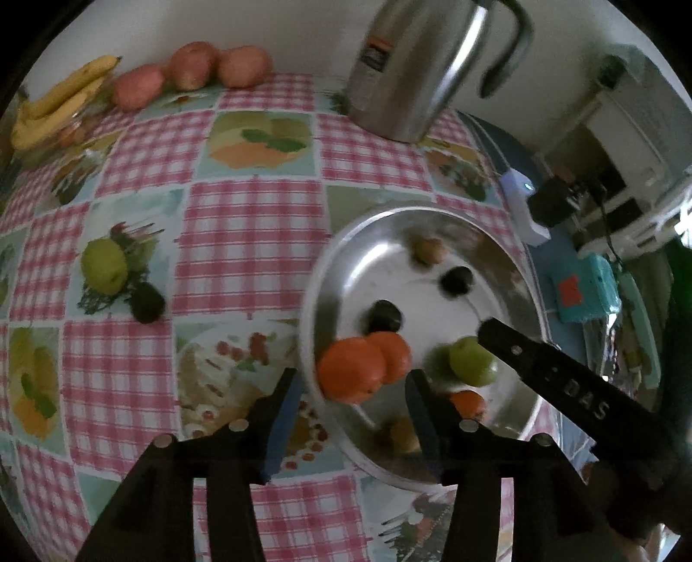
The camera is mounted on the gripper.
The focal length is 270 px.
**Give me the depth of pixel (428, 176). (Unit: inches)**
10.5

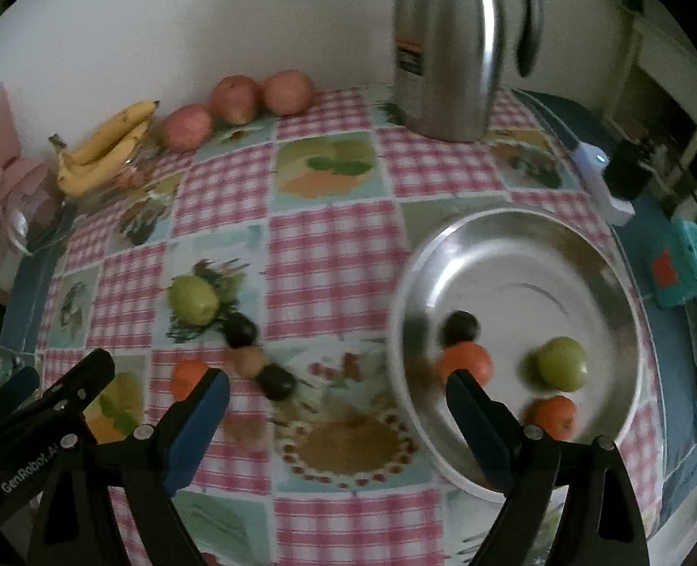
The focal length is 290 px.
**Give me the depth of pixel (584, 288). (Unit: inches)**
7.9

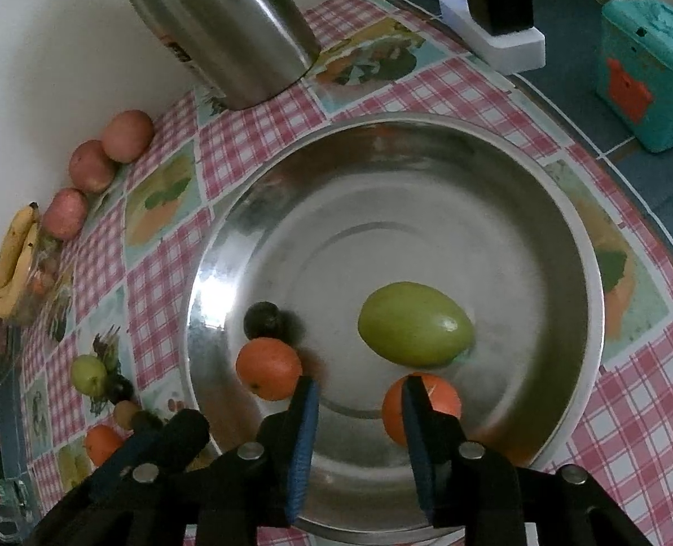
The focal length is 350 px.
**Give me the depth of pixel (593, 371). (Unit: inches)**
4.1

